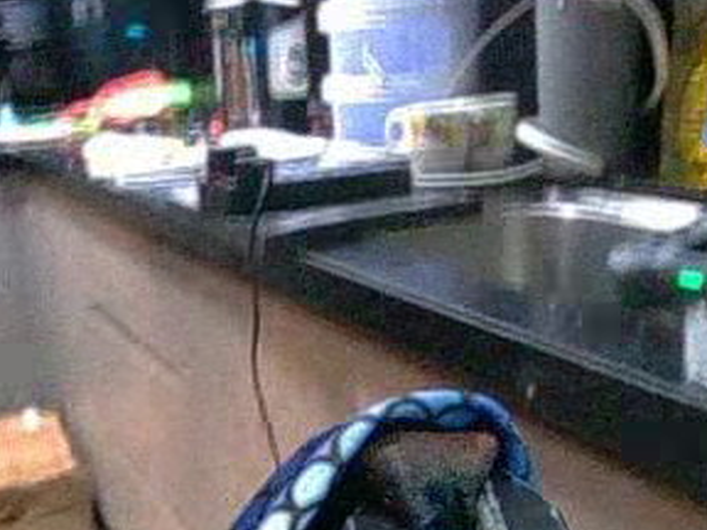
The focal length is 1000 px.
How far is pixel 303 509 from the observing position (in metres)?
0.098

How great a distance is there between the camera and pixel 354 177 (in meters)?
1.039

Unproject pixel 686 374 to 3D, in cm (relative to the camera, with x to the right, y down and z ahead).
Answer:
(16.1, 5.4, 49.2)

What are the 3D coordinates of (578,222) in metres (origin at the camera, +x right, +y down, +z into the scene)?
(0.218, -0.041, 1.002)

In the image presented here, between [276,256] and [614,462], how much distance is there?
0.443 m

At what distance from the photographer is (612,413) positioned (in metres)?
0.505

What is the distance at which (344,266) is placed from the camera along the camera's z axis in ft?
2.627

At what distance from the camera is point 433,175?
1413 millimetres

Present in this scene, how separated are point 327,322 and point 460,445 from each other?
28.88 inches

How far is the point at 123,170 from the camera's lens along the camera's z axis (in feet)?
4.562

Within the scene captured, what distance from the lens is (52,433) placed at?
1.744 meters

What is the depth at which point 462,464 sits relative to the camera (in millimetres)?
100

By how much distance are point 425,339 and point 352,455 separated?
1.877 feet

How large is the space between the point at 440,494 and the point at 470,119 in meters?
1.368

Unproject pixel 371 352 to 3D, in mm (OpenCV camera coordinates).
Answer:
(13, 68, 774)

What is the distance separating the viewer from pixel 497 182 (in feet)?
4.317
